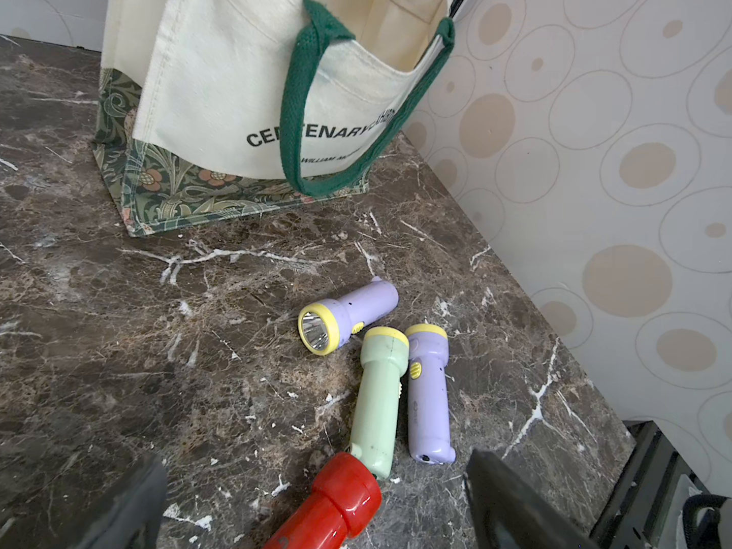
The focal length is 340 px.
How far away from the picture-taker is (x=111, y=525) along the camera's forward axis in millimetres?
61

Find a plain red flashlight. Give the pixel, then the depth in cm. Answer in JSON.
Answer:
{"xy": [322, 519], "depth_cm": 22.1}

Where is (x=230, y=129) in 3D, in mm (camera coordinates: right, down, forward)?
(-104, -103, 247)

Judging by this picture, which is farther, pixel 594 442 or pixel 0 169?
pixel 594 442

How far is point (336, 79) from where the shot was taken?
0.224 metres

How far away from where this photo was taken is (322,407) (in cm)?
30.1

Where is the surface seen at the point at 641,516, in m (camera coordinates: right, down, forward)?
(0.316, 0.266, 0.449)

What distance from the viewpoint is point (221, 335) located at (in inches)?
11.18

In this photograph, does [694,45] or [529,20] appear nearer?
[694,45]

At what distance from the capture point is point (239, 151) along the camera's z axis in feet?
0.853

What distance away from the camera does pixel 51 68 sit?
0.337m

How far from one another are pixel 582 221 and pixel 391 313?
39.0cm

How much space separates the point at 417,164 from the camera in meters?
0.670

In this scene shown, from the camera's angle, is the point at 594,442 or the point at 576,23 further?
the point at 576,23

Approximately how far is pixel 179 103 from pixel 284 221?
0.185 m

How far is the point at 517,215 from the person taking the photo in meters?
0.677

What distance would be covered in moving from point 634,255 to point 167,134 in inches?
25.24

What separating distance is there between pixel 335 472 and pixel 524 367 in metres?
0.344
